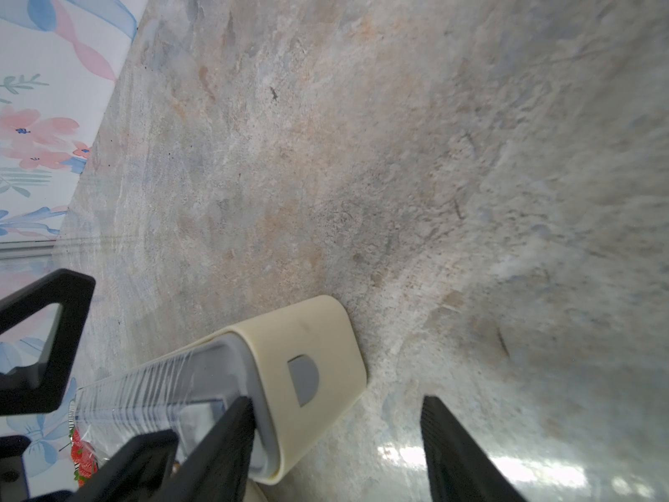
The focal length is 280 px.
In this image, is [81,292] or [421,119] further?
[81,292]

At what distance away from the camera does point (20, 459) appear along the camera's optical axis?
13.6 centimetres

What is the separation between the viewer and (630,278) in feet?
0.257

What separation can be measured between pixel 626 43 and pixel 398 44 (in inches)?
2.83

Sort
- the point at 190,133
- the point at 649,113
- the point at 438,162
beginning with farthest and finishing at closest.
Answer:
the point at 190,133
the point at 438,162
the point at 649,113

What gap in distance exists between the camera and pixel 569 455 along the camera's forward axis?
0.299 feet

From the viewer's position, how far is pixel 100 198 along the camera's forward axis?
1.303 feet

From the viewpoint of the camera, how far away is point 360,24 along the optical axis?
124mm

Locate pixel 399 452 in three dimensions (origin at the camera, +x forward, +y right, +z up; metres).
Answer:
(0.132, 0.031, -0.089)

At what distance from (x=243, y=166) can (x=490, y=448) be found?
190mm

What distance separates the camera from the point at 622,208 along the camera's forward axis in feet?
0.257

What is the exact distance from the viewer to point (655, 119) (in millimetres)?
73

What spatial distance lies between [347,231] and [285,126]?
0.069 meters

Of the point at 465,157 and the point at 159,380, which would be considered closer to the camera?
the point at 465,157

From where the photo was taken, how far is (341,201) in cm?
13.9

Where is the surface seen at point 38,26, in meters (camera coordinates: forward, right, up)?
(0.289, -0.294, 0.209)

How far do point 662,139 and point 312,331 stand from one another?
0.124 meters

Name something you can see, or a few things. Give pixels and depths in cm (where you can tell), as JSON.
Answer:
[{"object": "wrap", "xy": [146, 391]}, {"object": "box", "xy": [307, 347], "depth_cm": 11.5}]
